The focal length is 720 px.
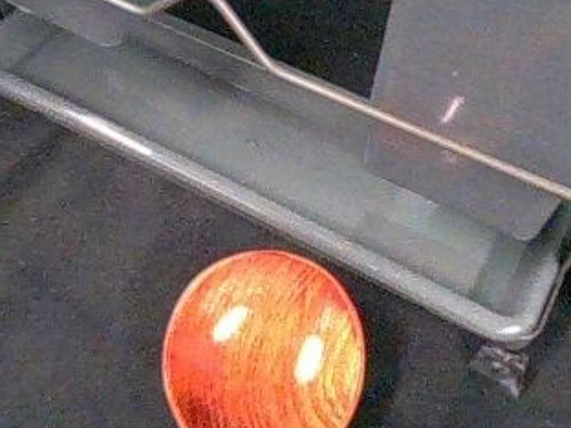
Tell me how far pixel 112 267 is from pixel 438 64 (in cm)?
13.2

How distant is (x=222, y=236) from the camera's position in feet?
0.853

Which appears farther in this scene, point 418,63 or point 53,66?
point 53,66

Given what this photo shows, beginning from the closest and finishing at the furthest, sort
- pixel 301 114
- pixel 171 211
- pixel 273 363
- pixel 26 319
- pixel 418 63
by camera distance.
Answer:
1. pixel 418 63
2. pixel 273 363
3. pixel 26 319
4. pixel 171 211
5. pixel 301 114

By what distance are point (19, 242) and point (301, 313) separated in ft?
0.357

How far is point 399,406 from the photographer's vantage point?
0.763ft

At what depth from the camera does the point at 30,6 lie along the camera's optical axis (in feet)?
0.840

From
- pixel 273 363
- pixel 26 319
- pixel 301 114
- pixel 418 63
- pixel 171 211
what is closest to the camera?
pixel 418 63

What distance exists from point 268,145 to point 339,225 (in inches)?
1.76

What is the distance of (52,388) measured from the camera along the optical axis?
0.754ft

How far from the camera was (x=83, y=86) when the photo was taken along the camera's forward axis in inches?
11.19

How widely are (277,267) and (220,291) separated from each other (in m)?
0.019

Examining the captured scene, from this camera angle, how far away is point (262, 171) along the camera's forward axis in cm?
27.0

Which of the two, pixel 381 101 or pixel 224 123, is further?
pixel 224 123

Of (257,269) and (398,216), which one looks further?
(398,216)

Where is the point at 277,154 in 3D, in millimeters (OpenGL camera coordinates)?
(-4, 22, -275)

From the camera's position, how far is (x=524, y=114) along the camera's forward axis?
18.3 centimetres

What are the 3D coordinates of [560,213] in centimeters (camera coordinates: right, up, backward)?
(9.0, 0.0, -24.6)

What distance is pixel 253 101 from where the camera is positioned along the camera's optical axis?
287 mm

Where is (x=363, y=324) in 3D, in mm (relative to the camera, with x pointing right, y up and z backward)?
(26, -37, -244)

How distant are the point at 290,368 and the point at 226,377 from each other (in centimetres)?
1.9

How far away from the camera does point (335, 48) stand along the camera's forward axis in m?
0.319

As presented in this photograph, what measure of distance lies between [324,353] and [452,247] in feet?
0.207
